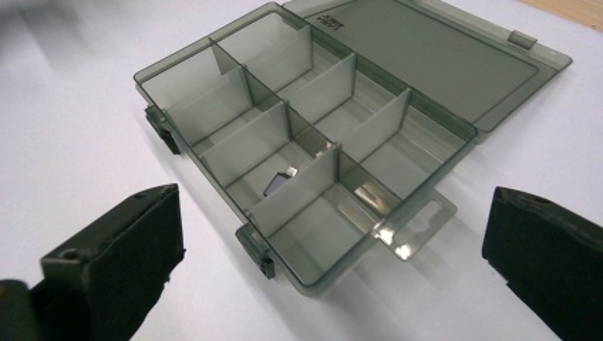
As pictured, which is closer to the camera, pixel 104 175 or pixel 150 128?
pixel 104 175

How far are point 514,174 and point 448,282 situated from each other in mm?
88

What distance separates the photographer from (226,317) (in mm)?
171

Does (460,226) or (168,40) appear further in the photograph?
(168,40)

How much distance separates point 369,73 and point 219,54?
116 millimetres

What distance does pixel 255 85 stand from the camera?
0.220 meters

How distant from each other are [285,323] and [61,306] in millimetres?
131

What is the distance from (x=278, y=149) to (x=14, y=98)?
0.265m

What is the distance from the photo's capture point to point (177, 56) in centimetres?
23.1

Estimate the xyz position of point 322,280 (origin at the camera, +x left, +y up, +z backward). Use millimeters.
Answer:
(-10, -50, -139)

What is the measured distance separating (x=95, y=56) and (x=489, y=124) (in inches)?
14.41

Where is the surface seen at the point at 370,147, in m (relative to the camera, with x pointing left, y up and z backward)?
(-0.047, 0.016, -0.210)

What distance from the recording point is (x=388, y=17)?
0.293m

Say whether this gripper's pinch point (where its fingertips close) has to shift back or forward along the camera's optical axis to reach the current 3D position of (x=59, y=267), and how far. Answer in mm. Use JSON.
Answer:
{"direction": "back", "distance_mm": 59}

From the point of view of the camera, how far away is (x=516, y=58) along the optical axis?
246 mm

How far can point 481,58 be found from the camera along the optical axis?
252 mm

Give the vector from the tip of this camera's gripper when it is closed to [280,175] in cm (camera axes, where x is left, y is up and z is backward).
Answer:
(2.2, 0.3, -9.7)

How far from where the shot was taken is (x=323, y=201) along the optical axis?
20.2cm

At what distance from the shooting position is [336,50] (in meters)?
0.232

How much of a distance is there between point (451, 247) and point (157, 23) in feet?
1.161

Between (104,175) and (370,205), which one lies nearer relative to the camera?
(370,205)

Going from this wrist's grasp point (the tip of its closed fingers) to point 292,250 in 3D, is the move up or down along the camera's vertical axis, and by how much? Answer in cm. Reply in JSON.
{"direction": "down", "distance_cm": 4.2}

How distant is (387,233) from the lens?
151 mm

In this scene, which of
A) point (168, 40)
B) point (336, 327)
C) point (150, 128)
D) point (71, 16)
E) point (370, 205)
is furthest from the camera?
point (71, 16)

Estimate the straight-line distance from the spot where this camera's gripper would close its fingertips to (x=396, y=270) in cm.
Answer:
9.4

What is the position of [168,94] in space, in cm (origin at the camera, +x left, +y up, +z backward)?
(10.6, 6.1, -24.6)

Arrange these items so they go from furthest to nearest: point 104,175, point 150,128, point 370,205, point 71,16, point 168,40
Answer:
1. point 71,16
2. point 168,40
3. point 150,128
4. point 104,175
5. point 370,205
